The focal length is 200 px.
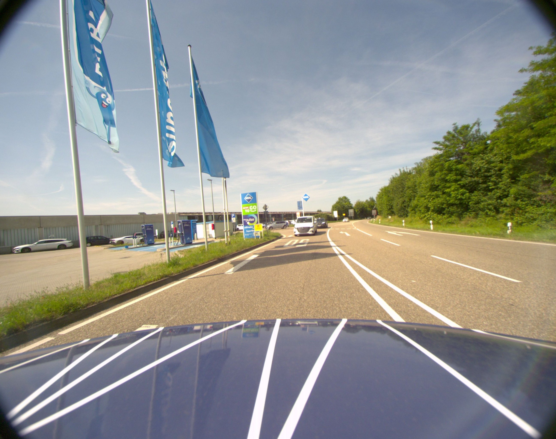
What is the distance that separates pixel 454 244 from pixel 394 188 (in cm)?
3095

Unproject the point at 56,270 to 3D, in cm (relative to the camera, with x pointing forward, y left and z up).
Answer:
(1109, 1266, -275)

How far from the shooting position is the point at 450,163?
61.4ft

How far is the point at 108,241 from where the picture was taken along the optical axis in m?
29.6

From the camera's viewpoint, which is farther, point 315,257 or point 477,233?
point 477,233

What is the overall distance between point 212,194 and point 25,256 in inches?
774

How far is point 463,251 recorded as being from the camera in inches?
345

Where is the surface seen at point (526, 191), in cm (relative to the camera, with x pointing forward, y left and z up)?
(1363, -1730, 213)

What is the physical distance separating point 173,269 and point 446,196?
2611cm

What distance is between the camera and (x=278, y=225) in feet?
132

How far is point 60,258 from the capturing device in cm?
1655

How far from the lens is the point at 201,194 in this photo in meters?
9.15

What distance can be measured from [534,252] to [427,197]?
1953 centimetres

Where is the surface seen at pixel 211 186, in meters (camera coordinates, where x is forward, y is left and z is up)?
(20.10, 6.92, 3.64)

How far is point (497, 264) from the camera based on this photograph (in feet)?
20.8

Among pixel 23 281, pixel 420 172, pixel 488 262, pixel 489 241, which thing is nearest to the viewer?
pixel 488 262

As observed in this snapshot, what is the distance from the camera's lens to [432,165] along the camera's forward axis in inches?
941

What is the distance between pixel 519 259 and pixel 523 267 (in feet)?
5.51

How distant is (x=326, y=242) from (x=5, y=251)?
37730 millimetres

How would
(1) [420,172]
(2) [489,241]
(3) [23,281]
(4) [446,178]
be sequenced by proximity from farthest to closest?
(1) [420,172]
(4) [446,178]
(2) [489,241]
(3) [23,281]

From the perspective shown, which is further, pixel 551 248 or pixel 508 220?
pixel 508 220

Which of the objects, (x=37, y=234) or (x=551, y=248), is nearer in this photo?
(x=551, y=248)

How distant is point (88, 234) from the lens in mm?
29696
